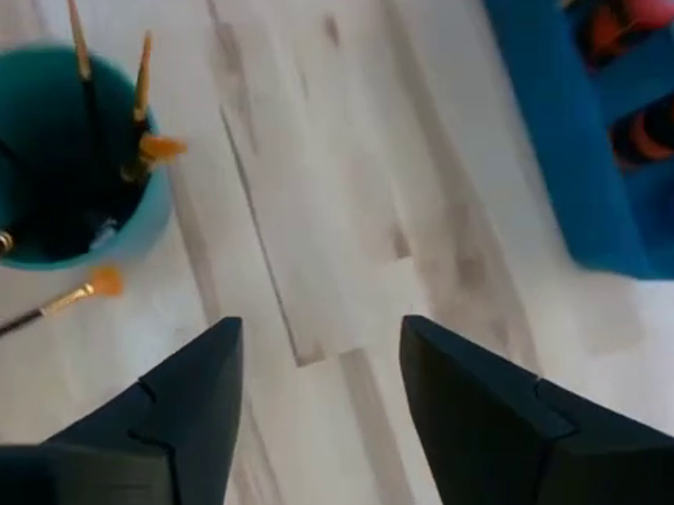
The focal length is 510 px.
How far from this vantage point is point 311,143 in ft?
1.049

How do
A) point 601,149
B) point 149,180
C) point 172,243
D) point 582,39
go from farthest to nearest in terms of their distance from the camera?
point 582,39, point 172,243, point 601,149, point 149,180

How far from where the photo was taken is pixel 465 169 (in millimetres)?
334

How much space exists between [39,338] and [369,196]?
0.705ft

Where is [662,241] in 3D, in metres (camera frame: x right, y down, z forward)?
(0.208, -0.007, 0.348)

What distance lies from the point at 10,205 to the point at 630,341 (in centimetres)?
36.3

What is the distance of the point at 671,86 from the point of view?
0.364 m

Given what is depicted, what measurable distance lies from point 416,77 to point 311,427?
229 mm

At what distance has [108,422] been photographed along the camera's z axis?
0.199 feet

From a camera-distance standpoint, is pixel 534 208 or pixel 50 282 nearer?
pixel 50 282

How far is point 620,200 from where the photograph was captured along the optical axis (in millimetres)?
274

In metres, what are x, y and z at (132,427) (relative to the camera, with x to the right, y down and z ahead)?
(-0.025, 0.022, 0.060)

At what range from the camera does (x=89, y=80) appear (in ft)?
0.608

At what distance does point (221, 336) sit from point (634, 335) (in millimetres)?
327

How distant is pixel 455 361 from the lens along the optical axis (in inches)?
3.26

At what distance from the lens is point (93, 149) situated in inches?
9.03

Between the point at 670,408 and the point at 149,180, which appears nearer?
the point at 149,180

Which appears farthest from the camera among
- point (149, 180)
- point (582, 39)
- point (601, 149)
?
point (582, 39)

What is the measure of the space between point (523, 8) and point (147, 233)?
247 mm

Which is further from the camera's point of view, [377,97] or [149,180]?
[377,97]

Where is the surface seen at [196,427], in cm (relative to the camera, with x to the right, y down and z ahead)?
(-1.9, 2.4, 6.8)

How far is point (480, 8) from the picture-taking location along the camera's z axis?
34.8cm

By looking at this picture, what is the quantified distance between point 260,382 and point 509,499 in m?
0.245
